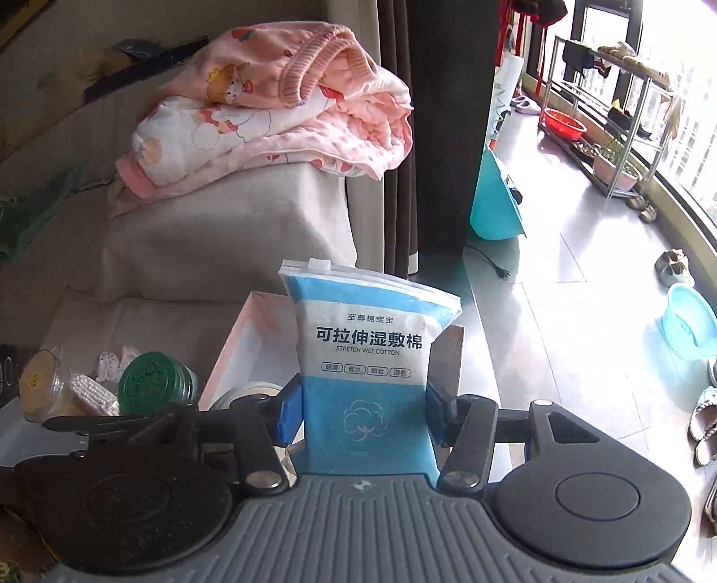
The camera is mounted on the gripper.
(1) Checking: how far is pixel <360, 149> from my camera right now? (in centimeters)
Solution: ~35.5 centimeters
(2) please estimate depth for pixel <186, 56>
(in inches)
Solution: ~25.2 inches
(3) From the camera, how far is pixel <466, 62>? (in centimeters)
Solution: ~60.4 centimeters
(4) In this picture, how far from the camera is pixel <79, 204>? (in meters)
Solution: ~0.738 meters
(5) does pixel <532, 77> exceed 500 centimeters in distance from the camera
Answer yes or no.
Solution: no
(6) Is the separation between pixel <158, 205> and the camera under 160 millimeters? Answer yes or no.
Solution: no
